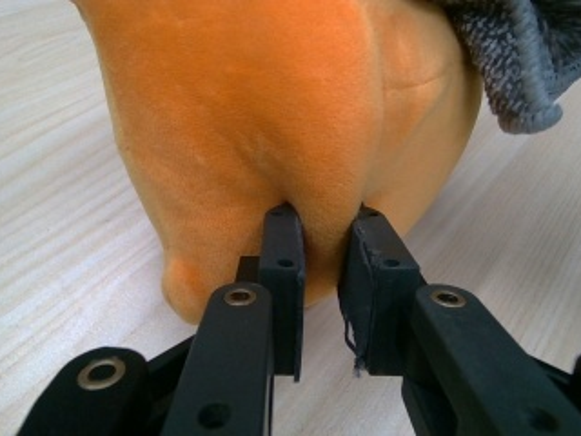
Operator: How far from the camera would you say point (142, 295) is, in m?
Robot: 0.148 m
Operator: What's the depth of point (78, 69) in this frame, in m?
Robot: 0.224 m
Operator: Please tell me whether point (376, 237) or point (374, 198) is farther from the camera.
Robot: point (374, 198)
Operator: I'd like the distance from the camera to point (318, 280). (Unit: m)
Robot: 0.103 m
